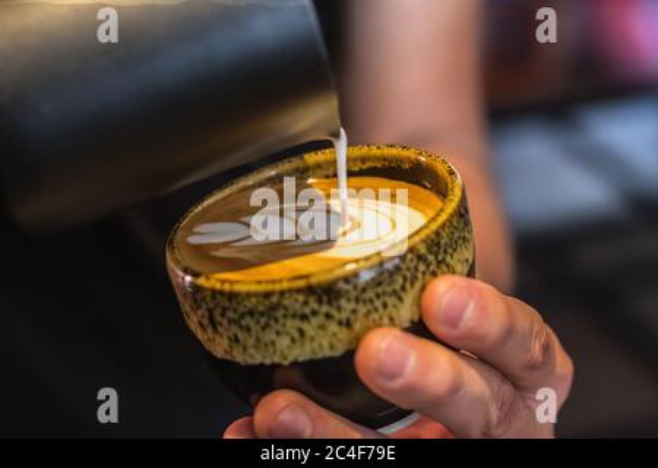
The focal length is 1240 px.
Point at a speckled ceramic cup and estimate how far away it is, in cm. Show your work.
Location: (328, 299)
Edges: (217, 369), (462, 190)
Apparent span = sqrt((462 - 217)^2 + (369 - 190)^2) = 303 px
Actual span ≈ 9.8 cm
Depth = focal length * actual span / apparent span = 1240 * 9.8 / 303 = 40.1 cm
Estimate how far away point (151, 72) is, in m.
0.414
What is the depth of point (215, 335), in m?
0.410
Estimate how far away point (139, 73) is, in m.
0.414
